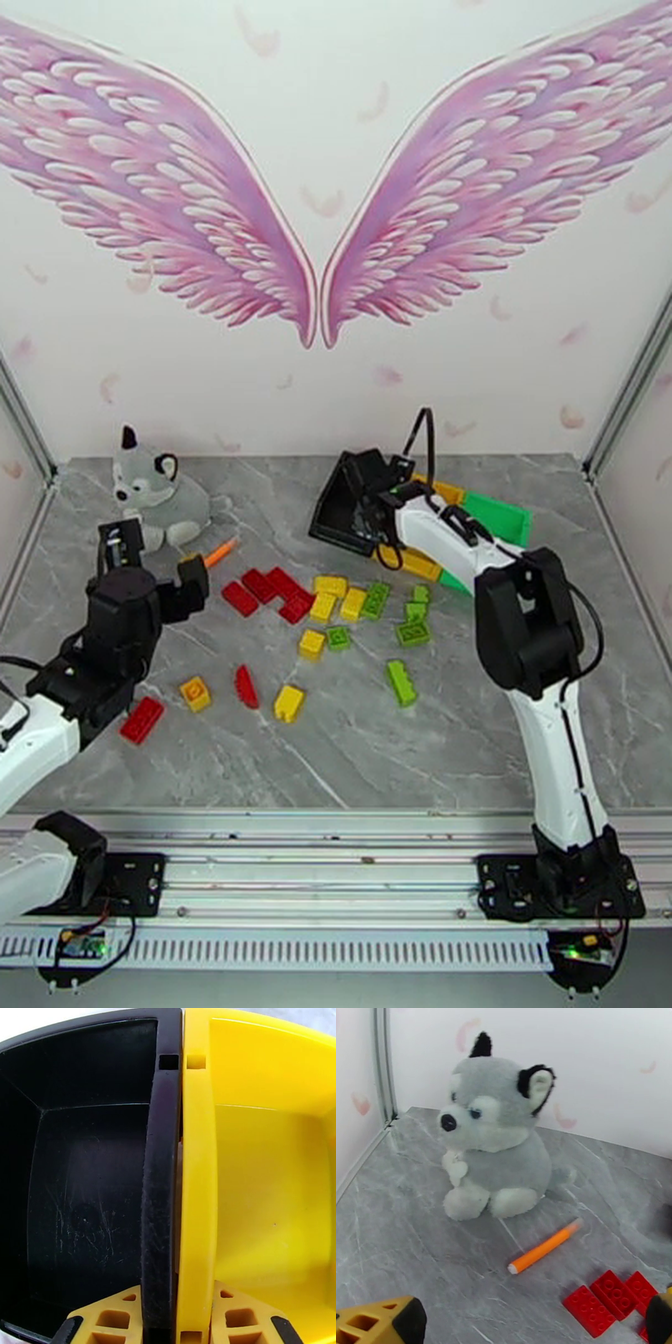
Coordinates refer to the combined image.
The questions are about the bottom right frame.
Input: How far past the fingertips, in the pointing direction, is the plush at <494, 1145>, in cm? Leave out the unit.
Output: 20.6
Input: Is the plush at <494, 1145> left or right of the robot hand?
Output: left
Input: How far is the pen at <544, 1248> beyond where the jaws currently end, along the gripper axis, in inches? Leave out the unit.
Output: 8.1
